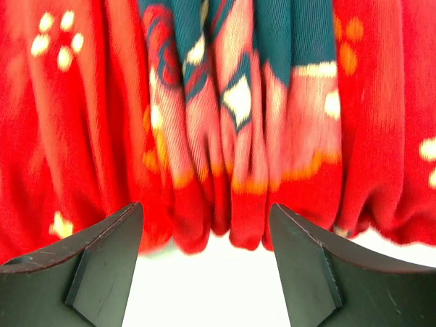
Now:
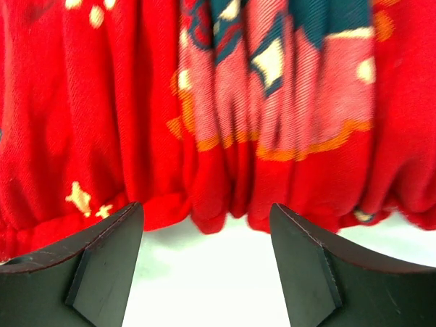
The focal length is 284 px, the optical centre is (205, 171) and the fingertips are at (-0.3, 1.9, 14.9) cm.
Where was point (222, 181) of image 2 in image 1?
[201, 206]
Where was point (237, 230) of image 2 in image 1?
[216, 253]
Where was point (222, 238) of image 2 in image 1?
[204, 259]
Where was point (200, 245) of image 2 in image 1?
[182, 266]
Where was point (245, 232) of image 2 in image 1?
[225, 253]
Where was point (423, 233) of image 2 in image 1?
[398, 248]
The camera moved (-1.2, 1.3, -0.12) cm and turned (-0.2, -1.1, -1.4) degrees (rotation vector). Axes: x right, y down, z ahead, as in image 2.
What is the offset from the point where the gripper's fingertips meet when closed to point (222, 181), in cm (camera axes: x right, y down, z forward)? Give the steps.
In image 1: (201, 206)
Lens distortion: small
Without the rotation = (201, 206) rotated by (0.2, 1.1, 1.4) degrees = (206, 205)
Parallax in y = 205 - 181 = 24 px
Pixels from centre = 205 - 171 = 34 px
Depth = (focal length × move down - pixels from centre × move ahead) / parallax = (284 × 1.3 - 34 × (-0.12)) / 24 = (369.2 - (-4.08)) / 24 = 373.28 / 24 = 15.6 cm
Right of the camera = (x - centre x) × depth / focal length = (222 - 205) × 15.6 / 284 = 0.9 cm
Down from the camera = (y - centre y) × depth / focal length = (181 - 171) × 15.6 / 284 = 0.5 cm
Offset = (right, down, depth) - fingertips = (0.9, 0.5, 15.6) - (-0.3, 1.9, 14.9) = (1.2, -1.4, 0.7) cm
Between the fingers? maybe
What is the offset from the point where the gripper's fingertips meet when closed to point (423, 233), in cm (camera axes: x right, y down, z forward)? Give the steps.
In image 1: (398, 248)
Lens distortion: small
Without the rotation = (398, 248) rotated by (0.2, 1.1, 1.4) degrees = (404, 253)
Parallax in y = 253 - 233 = 20 px
Pixels from centre = 253 - 171 = 82 px
Depth = (focal length × move down - pixels from centre × move ahead) / parallax = (284 × 1.3 - 82 × (-0.12)) / 20 = (369.2 - (-9.84)) / 20 = 379.04 / 20 = 19.0 cm
Right of the camera ≈ 14.9 cm
Down from the camera ≈ 4.2 cm
Offset = (right, down, depth) - fingertips = (14.9, 4.2, 19.0) - (-0.3, 1.9, 14.9) = (15.2, 2.3, 4.1) cm
Between the fingers? no
